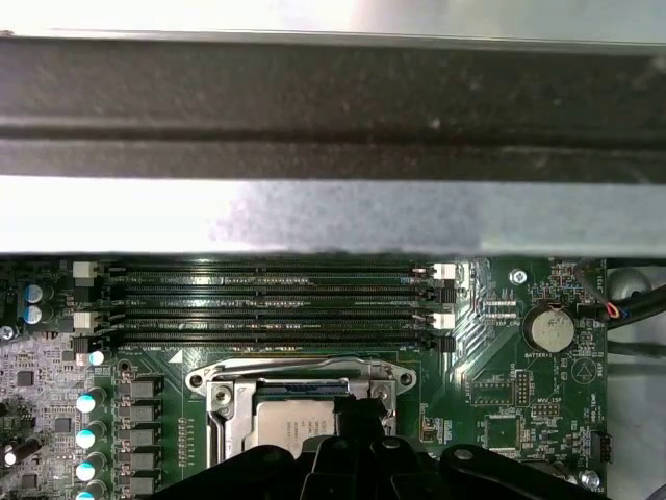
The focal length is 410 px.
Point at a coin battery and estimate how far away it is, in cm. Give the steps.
Location: (549, 331)
Edges: (523, 320), (575, 333)
Apparent span = sqrt((575 - 523)^2 + (333 - 320)^2) = 54 px
Real span: about 2.3 cm
Depth = focal length * real span / apparent span = 410 * 2.3 / 54 = 17.5 cm
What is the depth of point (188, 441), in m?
0.182
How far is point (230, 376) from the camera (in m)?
0.181
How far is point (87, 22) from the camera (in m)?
0.200
